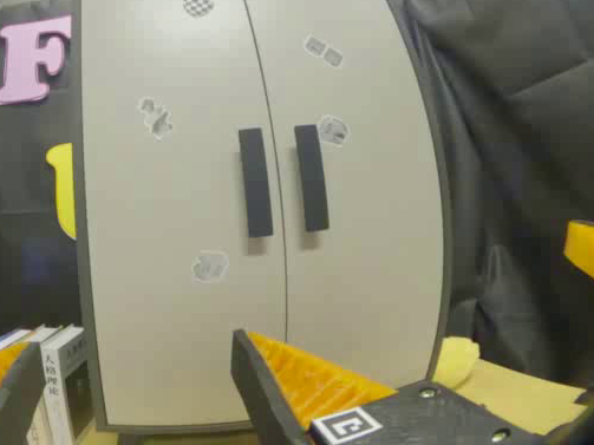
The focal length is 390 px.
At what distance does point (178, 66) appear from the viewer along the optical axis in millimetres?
463

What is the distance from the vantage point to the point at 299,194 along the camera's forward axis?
499 mm

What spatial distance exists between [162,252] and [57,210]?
1.996 ft

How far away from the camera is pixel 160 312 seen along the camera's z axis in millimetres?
468

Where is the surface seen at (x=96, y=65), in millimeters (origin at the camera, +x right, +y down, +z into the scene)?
(-271, -253, 432)

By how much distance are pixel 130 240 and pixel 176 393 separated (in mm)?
267

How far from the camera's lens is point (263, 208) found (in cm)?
46.3

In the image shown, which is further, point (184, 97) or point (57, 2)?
point (57, 2)

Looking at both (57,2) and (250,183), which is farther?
(57,2)

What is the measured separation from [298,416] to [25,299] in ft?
3.431

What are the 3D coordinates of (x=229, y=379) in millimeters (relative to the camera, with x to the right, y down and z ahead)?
(-72, 255, 498)

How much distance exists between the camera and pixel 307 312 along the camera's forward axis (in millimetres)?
506

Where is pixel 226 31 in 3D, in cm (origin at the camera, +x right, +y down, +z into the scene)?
(-8.4, -31.3, 48.0)

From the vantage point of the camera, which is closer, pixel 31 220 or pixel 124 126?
pixel 124 126

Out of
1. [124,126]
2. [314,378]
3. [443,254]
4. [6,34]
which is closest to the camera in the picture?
[314,378]

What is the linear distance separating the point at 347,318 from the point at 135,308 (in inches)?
11.34

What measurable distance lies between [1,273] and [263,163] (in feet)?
2.822

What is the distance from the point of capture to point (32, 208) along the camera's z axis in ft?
2.728

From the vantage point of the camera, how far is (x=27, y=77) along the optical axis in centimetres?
82.9

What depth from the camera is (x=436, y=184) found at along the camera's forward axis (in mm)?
549

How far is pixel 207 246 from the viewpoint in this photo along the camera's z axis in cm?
47.9

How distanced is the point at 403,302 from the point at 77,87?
1.929 feet

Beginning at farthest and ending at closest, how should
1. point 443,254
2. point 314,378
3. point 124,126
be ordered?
point 443,254 → point 124,126 → point 314,378
